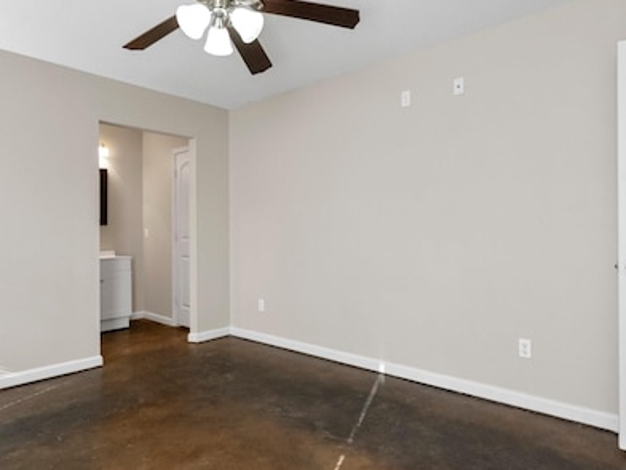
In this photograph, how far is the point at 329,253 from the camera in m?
3.86

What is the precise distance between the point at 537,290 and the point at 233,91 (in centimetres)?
307

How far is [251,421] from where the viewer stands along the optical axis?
262 centimetres

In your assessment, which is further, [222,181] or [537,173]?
[222,181]

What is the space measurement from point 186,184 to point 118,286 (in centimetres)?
143

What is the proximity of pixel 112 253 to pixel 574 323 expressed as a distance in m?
5.17

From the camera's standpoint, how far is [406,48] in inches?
127

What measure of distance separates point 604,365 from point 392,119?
216 centimetres

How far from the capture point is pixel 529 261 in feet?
9.09

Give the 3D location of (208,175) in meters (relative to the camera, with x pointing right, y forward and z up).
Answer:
(-1.11, 4.53, 0.63)

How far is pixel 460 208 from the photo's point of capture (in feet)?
10.0

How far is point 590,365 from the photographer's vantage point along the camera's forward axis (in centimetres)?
256

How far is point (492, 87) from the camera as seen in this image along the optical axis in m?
2.90

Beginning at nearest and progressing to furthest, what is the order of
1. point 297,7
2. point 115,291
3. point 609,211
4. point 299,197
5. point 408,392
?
1. point 297,7
2. point 609,211
3. point 408,392
4. point 299,197
5. point 115,291

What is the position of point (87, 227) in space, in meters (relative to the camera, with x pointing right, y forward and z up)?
(-1.89, 3.58, 0.06)

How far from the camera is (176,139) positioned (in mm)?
5122

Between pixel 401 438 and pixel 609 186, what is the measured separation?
1852mm

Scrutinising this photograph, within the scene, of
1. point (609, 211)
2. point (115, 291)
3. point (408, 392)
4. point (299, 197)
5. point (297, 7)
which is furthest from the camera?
point (115, 291)

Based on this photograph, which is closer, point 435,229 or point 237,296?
point 435,229

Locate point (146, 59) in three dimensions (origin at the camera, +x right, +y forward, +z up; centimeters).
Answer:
(-129, 332, 135)

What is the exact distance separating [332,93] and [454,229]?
1621mm

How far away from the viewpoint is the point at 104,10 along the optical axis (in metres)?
2.57

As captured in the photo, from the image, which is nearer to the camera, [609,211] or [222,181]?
[609,211]
